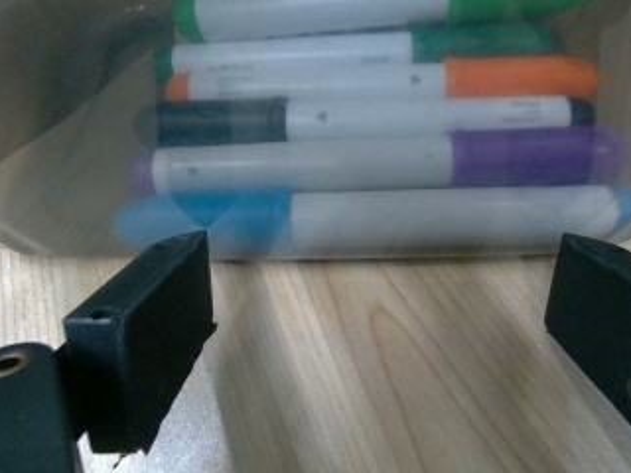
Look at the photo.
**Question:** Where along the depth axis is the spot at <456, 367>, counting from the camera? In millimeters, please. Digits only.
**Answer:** 104

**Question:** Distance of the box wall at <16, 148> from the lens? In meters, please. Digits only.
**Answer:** 0.090

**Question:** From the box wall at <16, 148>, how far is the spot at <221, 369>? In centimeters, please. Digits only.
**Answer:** 6.7

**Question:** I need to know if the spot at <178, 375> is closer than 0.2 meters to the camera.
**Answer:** Yep

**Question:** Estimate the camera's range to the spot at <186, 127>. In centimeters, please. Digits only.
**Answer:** 8.6

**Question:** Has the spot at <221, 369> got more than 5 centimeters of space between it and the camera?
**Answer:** Yep

